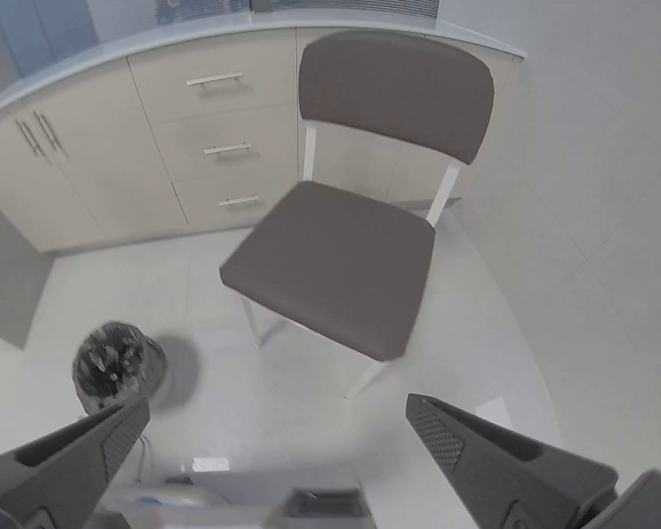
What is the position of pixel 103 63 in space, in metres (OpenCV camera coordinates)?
(-0.553, -0.531, 0.431)

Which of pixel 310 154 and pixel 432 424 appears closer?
pixel 432 424

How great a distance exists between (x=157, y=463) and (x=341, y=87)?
1090 millimetres

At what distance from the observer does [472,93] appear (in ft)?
1.385

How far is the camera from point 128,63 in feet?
1.527

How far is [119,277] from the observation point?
0.911m

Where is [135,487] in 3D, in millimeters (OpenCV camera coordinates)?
(-397, 497, 380)

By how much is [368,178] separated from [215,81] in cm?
63.7

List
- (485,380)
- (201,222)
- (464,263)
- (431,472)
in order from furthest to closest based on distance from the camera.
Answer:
(464,263), (201,222), (485,380), (431,472)

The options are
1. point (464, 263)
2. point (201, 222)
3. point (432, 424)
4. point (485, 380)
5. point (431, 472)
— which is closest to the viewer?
point (432, 424)

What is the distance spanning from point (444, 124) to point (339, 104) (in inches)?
8.51

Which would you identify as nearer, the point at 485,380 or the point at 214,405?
the point at 214,405

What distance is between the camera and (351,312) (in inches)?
18.57

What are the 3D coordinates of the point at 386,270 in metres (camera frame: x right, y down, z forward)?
(0.111, 0.012, 0.538)

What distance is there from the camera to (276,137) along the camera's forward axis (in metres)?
0.791

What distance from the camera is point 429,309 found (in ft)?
3.318

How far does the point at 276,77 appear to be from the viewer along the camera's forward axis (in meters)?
0.640

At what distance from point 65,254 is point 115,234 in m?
0.417

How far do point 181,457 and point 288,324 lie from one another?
55.0 cm

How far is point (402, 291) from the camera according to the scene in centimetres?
51.2

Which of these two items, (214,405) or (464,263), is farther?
(464,263)

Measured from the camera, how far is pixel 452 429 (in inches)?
2.77

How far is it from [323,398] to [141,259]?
0.926 metres
